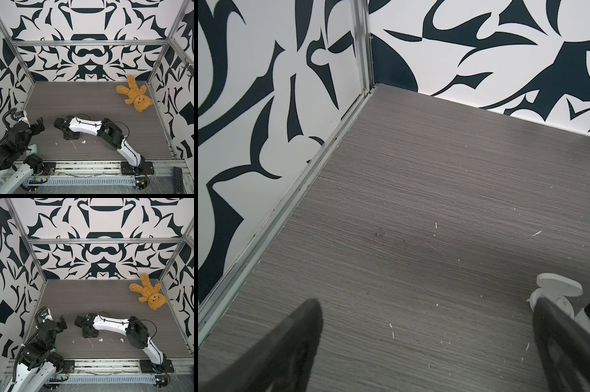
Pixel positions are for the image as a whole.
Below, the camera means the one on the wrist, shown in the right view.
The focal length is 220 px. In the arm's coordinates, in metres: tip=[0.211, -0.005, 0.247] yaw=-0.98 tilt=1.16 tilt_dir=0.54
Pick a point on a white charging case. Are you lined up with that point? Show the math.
White charging case: at (557, 286)
Going straight down, the gripper lands at: (403, 358)
Error right in the picture ≈ 0.218 m
Error up in the picture ≈ 0.075 m
Picture right, in the arm's axes = (cos(yaw), sin(yaw)) = (cos(-0.98), sin(-0.98)) = (0.557, -0.830)
Picture up, in the arm's axes = (-sin(yaw), cos(yaw)) = (0.830, 0.557)
Move = error right · picture right + error up · picture up = 0.218 · (0.557, -0.830) + 0.075 · (0.830, 0.557) = (0.184, -0.139) m
Goal = tip + move = (0.211, -0.005) + (0.184, -0.139) = (0.395, -0.144) m
Distance to move = √(0.184² + (-0.139)²) = 0.231 m
Lined up (within 0.02 m)? 0.231 ≥ 0.02, so no
